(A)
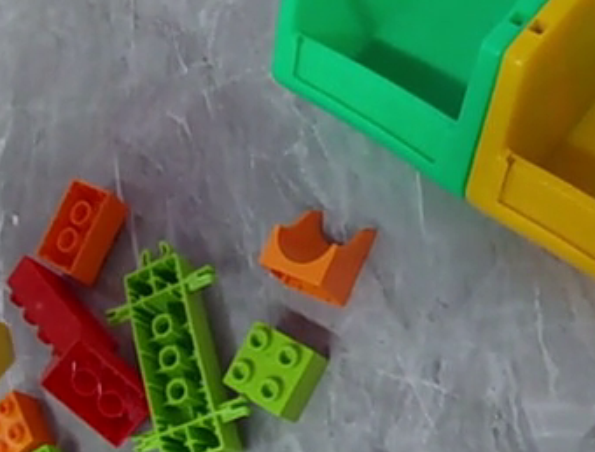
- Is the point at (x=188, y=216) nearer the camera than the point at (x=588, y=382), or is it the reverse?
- The point at (x=588, y=382), by the look of it.
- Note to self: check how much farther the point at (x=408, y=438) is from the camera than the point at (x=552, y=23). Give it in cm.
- The gap is 4.4 cm.
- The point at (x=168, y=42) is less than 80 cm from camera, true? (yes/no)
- yes
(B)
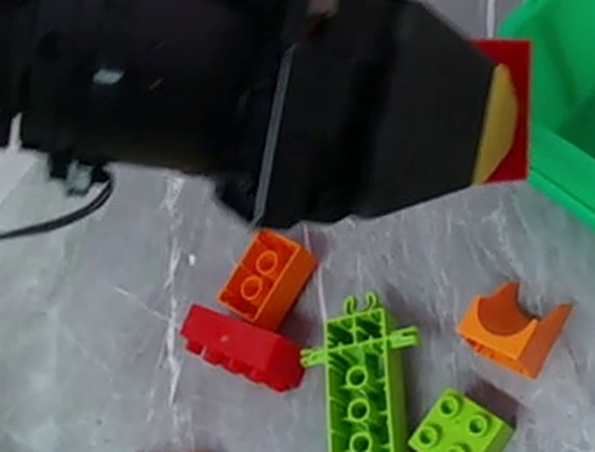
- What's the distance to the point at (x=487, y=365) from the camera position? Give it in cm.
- It's about 32.9 cm away.
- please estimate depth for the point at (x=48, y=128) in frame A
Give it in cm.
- Depth: 45.2 cm.
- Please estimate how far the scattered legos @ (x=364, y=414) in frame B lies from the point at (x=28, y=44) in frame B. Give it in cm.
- Close to 23.6 cm.
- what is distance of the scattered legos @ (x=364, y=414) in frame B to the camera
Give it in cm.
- I'd estimate 33.2 cm.
